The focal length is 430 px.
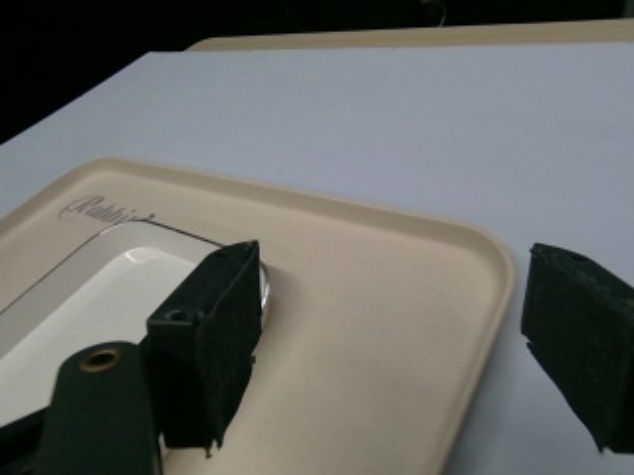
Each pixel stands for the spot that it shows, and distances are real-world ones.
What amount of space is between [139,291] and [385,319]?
6.05 inches

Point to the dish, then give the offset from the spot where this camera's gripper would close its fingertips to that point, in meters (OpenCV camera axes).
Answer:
[40,335], offset (-0.181, 0.052, 0.157)

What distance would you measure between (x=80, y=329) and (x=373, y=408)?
0.605 ft

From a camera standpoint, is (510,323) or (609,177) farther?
(609,177)

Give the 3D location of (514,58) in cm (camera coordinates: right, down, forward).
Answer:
(15.2, -13.8, 31.9)

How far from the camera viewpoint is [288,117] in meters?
0.37

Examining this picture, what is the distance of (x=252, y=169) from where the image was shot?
0.33 m

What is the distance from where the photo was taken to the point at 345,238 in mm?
240

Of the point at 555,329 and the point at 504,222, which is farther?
the point at 504,222

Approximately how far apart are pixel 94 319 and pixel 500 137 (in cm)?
26.9

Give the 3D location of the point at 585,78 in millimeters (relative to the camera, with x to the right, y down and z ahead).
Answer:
(180, -107, 275)

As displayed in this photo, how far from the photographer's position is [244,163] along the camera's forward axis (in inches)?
13.29

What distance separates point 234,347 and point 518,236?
0.17 m

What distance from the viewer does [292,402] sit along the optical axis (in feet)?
0.60

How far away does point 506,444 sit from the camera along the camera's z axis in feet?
0.47

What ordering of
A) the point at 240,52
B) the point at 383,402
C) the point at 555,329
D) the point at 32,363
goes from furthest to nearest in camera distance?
the point at 240,52 → the point at 32,363 → the point at 383,402 → the point at 555,329

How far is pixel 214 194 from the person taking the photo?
31.4 centimetres

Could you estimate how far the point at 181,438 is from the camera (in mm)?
71
